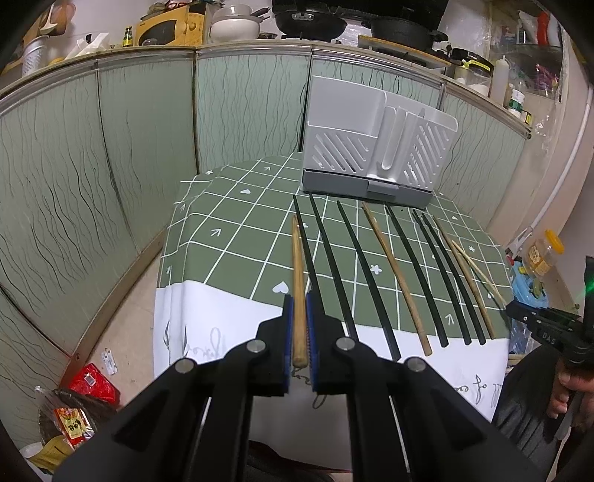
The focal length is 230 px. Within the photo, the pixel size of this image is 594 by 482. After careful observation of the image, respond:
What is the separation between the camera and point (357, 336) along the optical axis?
187 mm

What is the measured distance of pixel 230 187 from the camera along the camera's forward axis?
0.338m

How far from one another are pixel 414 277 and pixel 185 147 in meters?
0.912

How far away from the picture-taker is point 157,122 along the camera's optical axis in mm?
572

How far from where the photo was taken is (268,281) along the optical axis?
221 mm

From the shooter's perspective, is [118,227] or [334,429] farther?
[118,227]

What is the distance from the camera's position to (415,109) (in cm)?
31.4

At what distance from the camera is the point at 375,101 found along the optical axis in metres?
0.265

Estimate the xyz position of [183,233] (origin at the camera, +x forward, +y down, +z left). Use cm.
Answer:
(27.2, -1.7, 14.9)

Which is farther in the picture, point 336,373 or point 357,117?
point 357,117

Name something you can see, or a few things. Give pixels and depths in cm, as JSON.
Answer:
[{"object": "tablecloth", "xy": [237, 237], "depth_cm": 26.1}, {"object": "cabinet doors", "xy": [148, 148], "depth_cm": 58.2}]

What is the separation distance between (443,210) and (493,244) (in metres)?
0.131

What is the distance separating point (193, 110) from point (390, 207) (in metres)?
0.841

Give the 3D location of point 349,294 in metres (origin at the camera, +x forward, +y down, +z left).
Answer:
(0.220, 0.048, -0.052)

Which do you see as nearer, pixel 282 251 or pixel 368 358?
pixel 368 358

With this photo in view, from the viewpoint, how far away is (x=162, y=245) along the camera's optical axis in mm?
813

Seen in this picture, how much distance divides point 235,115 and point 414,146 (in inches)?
27.09

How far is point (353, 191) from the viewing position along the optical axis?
34.8 centimetres
